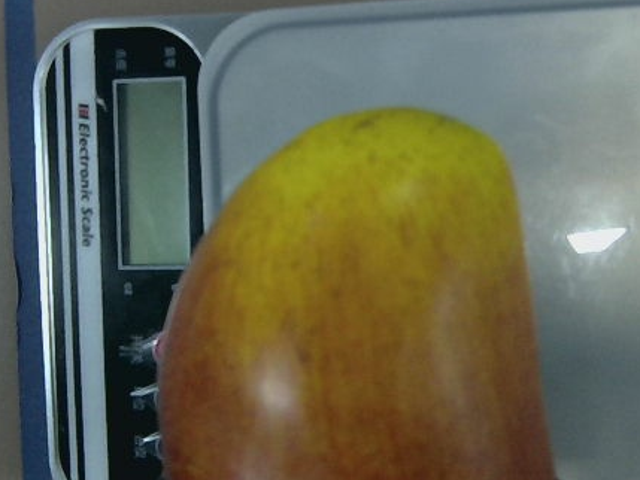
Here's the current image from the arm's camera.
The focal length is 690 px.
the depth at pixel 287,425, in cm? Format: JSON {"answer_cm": 10.6}
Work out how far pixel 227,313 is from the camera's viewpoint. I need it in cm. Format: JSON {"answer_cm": 11.5}
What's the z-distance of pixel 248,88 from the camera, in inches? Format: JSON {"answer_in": 7.0}
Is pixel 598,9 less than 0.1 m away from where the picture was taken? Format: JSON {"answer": false}
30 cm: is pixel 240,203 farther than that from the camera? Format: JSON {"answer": false}
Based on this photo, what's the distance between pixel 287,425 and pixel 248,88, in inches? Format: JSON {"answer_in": 3.9}
